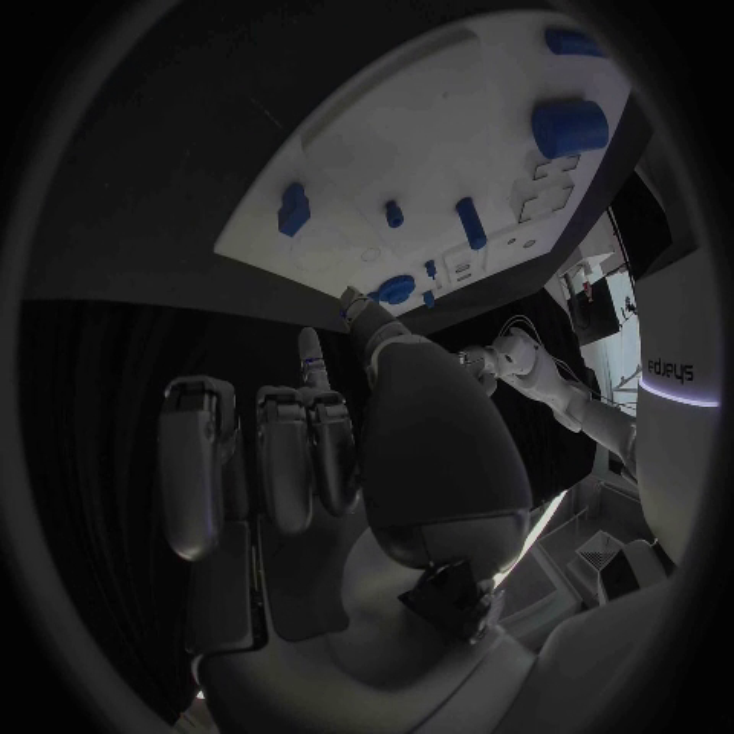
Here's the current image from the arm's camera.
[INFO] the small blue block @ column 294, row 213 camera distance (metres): 0.11
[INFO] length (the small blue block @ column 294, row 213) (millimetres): 31
